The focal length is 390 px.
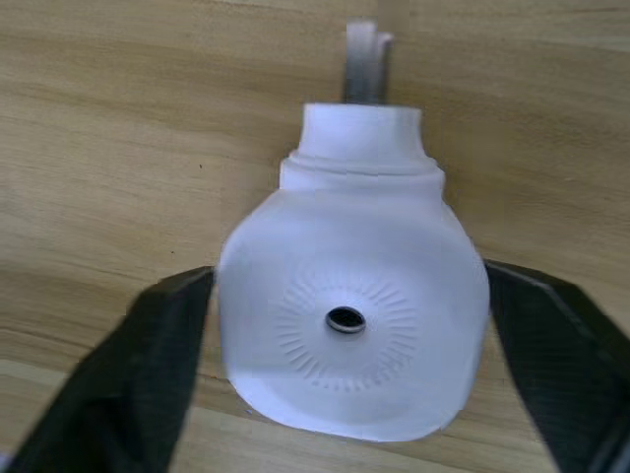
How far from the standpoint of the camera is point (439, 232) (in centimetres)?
7.8

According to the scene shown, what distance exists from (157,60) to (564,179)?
0.387 feet

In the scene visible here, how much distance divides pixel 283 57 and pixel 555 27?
2.68 inches

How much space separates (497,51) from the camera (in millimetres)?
96

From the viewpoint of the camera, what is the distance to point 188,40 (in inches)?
4.16

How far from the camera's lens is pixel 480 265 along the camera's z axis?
0.269 ft

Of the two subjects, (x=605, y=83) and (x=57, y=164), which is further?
(x=57, y=164)

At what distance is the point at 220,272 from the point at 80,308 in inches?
3.59

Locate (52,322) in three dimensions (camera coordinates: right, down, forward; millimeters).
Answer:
(-105, 35, 151)

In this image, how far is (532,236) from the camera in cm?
10.9

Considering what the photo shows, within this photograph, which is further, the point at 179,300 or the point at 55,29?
the point at 55,29

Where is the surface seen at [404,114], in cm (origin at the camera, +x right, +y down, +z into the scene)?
(1.8, -2.5, 7.9)

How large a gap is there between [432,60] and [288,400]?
91 mm

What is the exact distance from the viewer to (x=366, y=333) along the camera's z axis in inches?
3.25

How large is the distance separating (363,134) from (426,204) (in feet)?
0.064

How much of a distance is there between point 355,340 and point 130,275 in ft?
0.306

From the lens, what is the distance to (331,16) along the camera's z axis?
9.8 centimetres

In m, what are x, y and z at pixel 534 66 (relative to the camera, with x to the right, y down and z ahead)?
(0.055, -0.043, 0.096)

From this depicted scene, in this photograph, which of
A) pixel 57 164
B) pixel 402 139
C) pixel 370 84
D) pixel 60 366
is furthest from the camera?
pixel 60 366

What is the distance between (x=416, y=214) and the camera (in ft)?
0.255

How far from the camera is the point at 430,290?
0.254 ft

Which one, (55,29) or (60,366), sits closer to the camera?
(55,29)

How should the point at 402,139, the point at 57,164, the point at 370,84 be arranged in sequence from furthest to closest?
1. the point at 57,164
2. the point at 370,84
3. the point at 402,139
